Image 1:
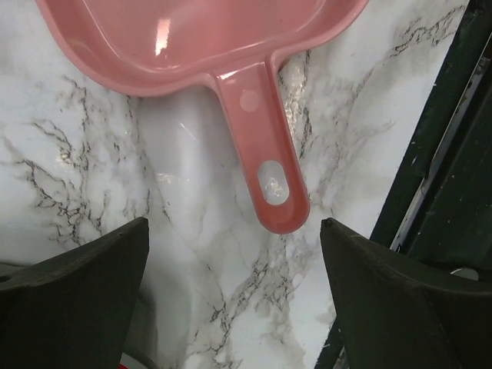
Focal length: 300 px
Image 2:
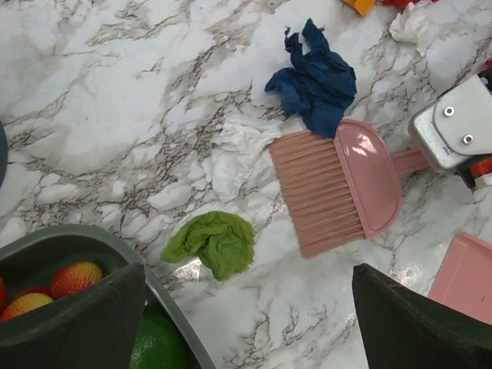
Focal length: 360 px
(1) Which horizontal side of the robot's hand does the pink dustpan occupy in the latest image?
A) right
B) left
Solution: A) right
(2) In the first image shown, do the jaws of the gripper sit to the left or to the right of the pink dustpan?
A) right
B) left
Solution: A) right
